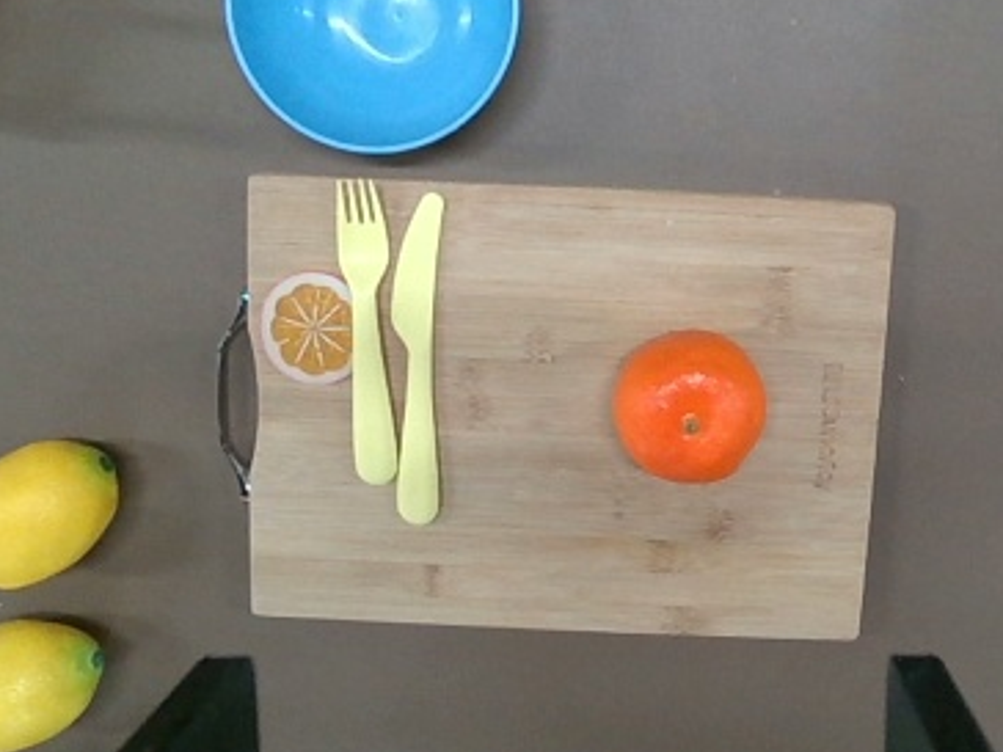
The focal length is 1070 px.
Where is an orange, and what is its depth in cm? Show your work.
Pixel: (693, 403)
Edges: (613, 407), (767, 407)
Size in the image = 767 - 613 = 154 px
Real size ~ 7.3 cm
Distance = focal length * real size / size in the image = 1070 * 7.3 / 154 = 50.7 cm
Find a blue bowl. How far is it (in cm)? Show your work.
Pixel: (370, 1)
Edges: (224, 4), (519, 4)
Size in the image = 519 - 224 = 295 px
Real size ~ 13.5 cm
Distance = focal length * real size / size in the image = 1070 * 13.5 / 295 = 49.0 cm
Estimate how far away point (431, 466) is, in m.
0.556
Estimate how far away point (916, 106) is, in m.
0.549
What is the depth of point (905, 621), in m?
0.587
